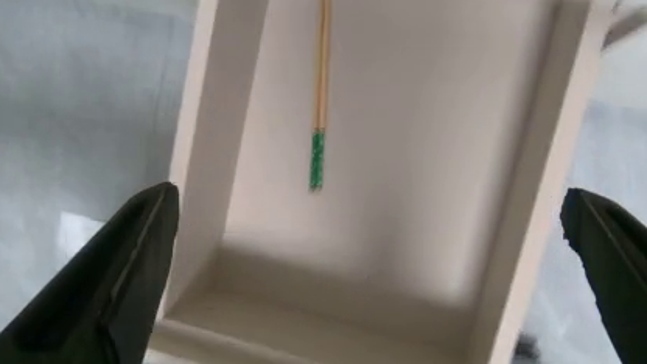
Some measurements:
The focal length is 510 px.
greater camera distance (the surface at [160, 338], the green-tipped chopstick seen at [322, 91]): green-tipped chopstick seen at [322, 91]
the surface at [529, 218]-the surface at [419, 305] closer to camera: surface at [529, 218]
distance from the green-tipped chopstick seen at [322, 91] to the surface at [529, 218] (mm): 281
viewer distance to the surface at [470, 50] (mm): 567
